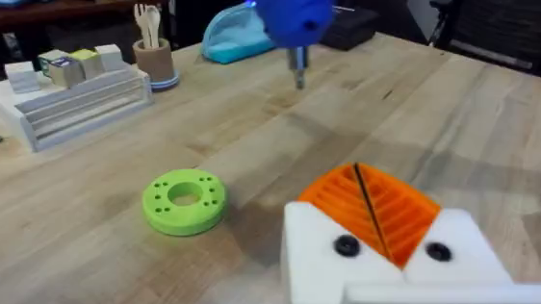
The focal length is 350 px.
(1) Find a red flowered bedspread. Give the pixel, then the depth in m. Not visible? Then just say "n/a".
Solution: n/a
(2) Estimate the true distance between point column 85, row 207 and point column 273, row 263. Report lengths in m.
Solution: 0.213
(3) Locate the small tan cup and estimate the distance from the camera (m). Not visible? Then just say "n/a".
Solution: column 158, row 63, 0.578 m
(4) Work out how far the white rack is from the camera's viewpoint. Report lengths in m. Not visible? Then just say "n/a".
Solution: 0.477
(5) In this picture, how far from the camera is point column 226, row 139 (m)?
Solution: 0.500
